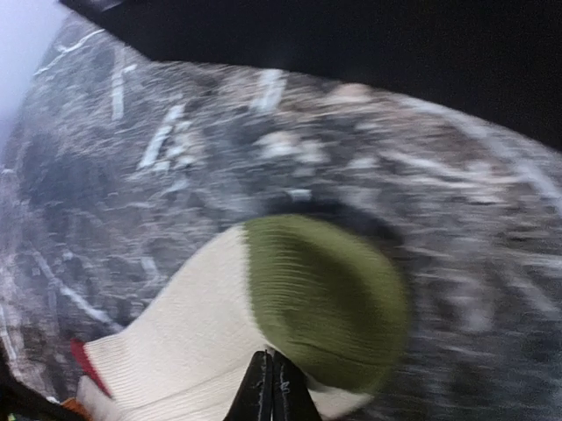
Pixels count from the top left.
Tell me which of point column 203, row 31 and point column 46, row 270 sits nearer to the lens.
point column 203, row 31
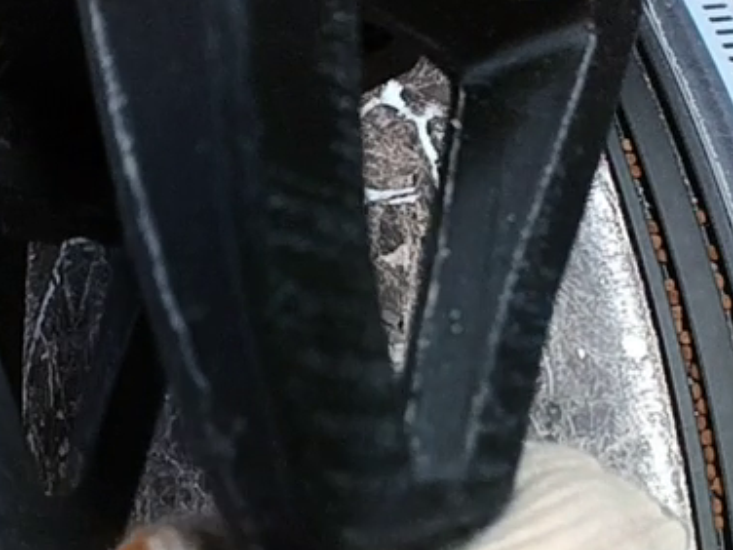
Tell me which of point column 609, row 369 and point column 470, row 258 sits nearer to the lens.
point column 470, row 258
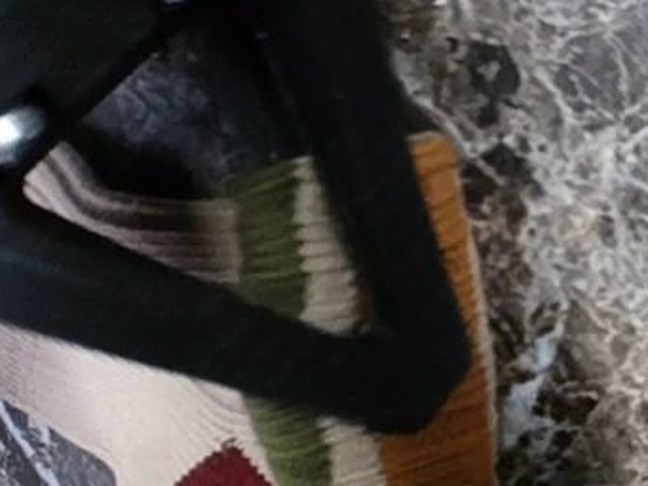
Tell me which of point column 54, row 162 and point column 460, row 202 sits nearer to the lens.
point column 460, row 202
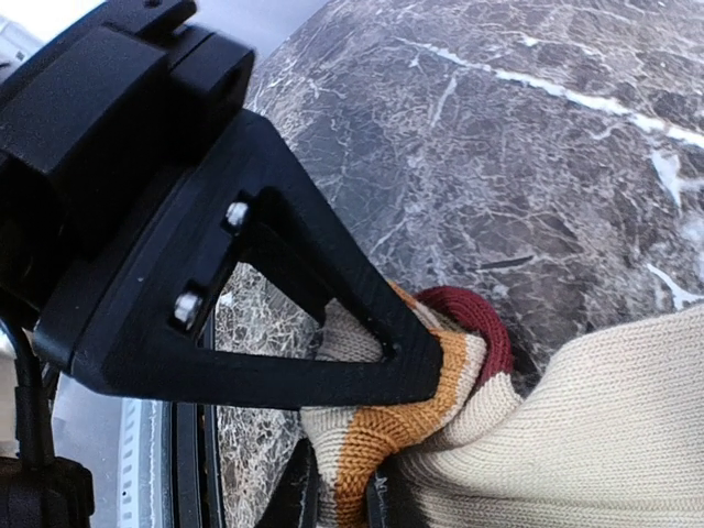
Tell me which of point column 358, row 449 and point column 272, row 22 sits nearer to the lens.
point column 358, row 449
